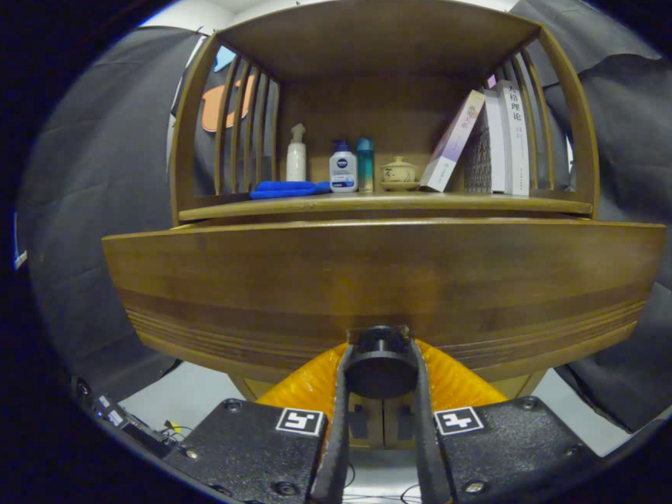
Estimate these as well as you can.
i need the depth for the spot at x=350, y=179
The camera is 20.6 inches from the spot at x=350, y=179.
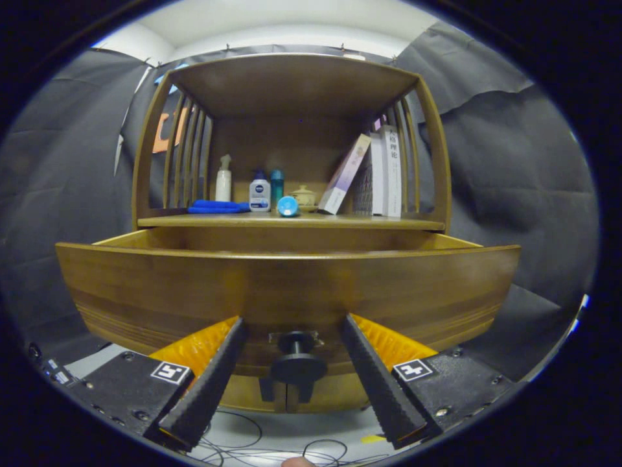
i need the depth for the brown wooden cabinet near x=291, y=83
The camera is 14.8 inches from the brown wooden cabinet near x=291, y=83.
